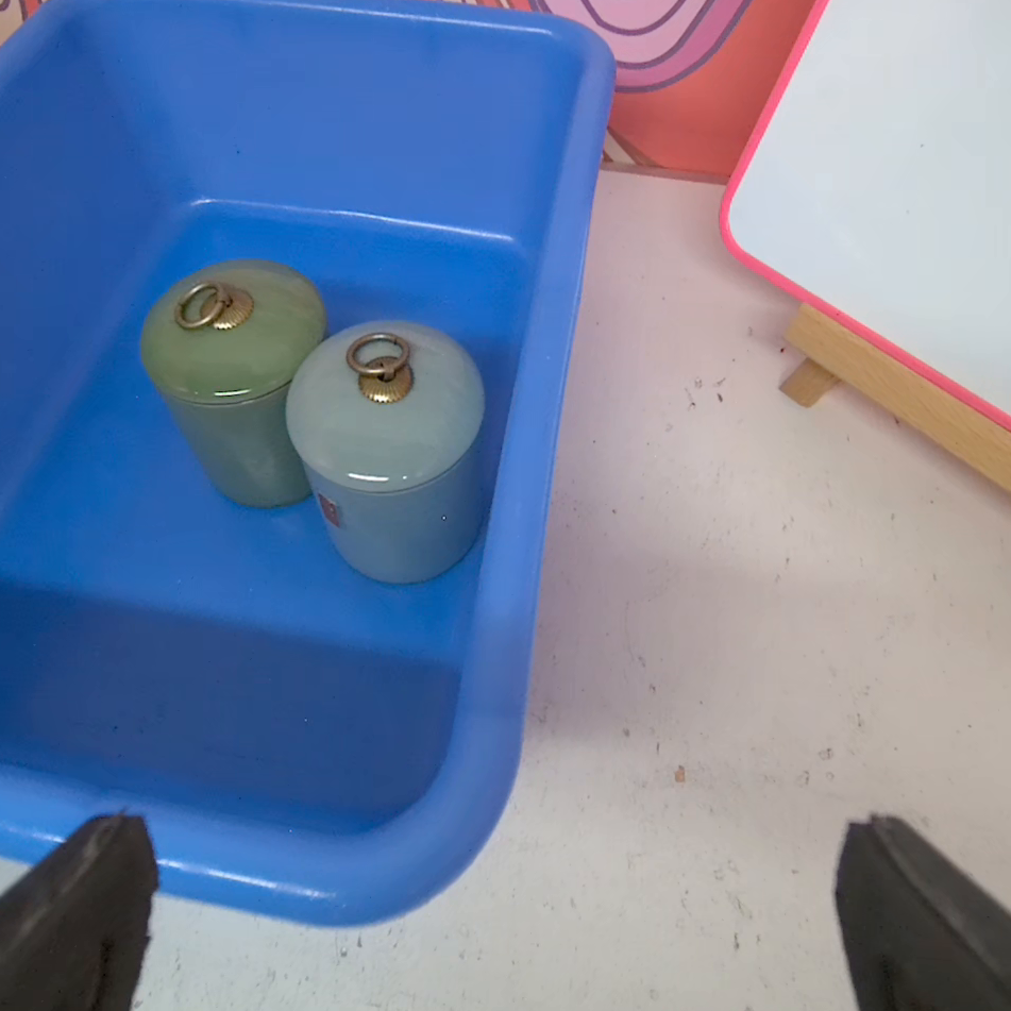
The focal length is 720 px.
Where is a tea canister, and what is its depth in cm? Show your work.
Position in the image: (235, 327)
Edges: (218, 488), (240, 260)
Apparent span = sqrt((240 - 218)**2 + (488 - 260)**2) = 229 px
Actual span ~ 10.0 cm
Distance = focal length * actual span / apparent span = 720 * 10.0 / 229 = 31.4 cm
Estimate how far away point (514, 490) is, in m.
0.230
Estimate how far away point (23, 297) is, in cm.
37.3
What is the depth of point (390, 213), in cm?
47.2
